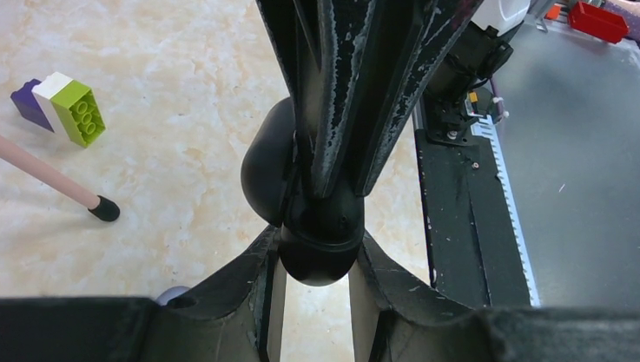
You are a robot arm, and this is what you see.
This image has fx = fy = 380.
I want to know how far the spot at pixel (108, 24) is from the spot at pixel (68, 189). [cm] The distance is about 28.9 centimetres.
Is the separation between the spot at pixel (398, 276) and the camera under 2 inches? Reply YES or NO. NO
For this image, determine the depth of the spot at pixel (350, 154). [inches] Estimated at 3.8 inches.
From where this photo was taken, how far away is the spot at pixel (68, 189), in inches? Roughly 12.3 inches from the viewpoint.
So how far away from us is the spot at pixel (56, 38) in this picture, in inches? I'd say 18.2 inches.
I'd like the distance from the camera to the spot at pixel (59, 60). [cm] Approximately 44.5 centimetres.
